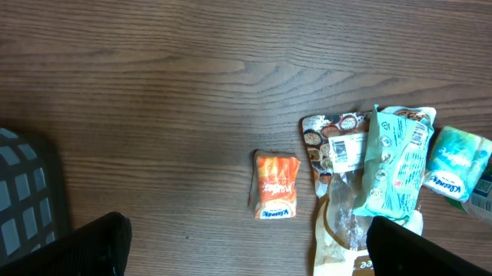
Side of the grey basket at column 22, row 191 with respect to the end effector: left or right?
left
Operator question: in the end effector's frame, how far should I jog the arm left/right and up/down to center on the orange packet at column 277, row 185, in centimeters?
3.4 to the right, 9.4 down
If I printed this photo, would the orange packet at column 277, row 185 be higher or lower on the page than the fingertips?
higher
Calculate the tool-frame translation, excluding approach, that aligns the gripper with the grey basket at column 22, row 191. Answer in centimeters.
19.2 to the left, 6.2 down
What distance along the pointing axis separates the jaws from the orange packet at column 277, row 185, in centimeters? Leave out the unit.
15.3
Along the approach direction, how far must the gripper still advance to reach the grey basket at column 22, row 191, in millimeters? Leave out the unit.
99
